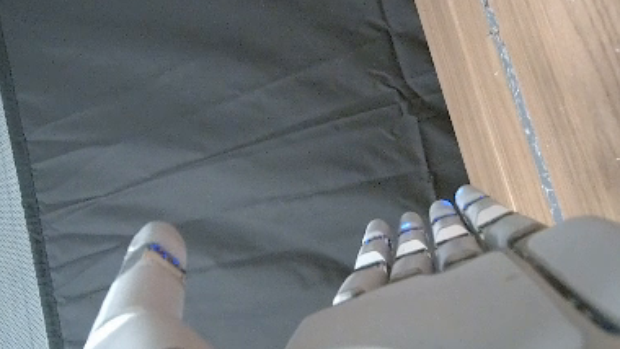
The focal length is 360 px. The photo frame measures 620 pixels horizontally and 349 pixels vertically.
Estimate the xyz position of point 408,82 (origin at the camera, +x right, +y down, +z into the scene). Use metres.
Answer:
(0.171, -0.143, 0.606)

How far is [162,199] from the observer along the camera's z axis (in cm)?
73.4

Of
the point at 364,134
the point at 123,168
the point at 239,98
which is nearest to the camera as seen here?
the point at 364,134

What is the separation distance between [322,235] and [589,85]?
49.8 centimetres

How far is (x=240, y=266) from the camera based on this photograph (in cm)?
68.5

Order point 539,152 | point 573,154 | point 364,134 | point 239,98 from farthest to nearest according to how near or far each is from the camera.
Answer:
point 239,98 > point 364,134 > point 539,152 > point 573,154

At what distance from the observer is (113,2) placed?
31.08 inches

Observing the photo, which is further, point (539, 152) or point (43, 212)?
point (43, 212)

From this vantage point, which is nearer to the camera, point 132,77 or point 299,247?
point 299,247

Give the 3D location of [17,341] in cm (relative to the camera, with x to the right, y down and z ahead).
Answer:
(-110.2, 58.9, 149.6)

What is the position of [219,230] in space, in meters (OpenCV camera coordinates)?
(-0.164, 0.098, 0.699)

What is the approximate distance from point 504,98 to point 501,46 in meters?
0.045

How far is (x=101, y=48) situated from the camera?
79.0 cm

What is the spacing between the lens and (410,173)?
0.597 metres

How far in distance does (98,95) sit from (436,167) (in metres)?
0.676

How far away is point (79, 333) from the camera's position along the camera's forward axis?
77.3cm

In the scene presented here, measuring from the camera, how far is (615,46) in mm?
155

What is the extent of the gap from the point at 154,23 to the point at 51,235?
1.475 feet

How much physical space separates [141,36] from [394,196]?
576mm

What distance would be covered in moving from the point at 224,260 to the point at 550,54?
0.610m

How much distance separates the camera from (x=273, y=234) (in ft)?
2.194

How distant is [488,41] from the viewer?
0.310 meters

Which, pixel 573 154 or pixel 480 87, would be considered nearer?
pixel 573 154
